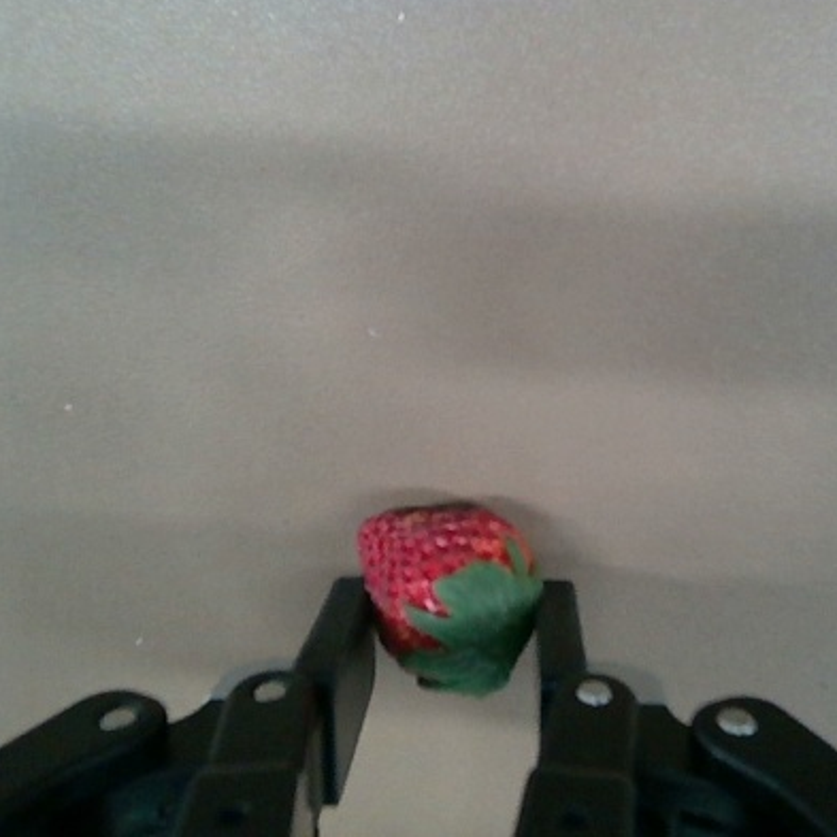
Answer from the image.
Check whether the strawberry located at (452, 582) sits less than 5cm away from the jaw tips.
yes
